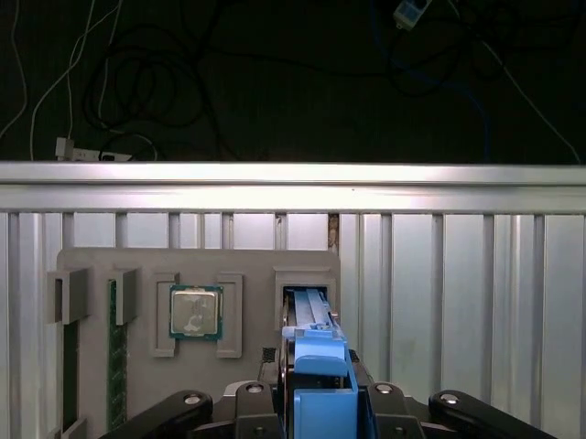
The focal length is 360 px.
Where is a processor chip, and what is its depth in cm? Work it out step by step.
Location: (196, 305)
Edge pixels: (195, 337), (196, 286)
Size in pixels = √((196 − 195)² + (337 − 286)²) = 51 px
True size ≈ 3.6 cm
Depth = focal length × true size ÷ size in pixels = 360 × 3.6 ÷ 51 = 25.4 cm
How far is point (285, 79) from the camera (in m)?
1.107
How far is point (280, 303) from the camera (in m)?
0.228
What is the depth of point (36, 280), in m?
0.269
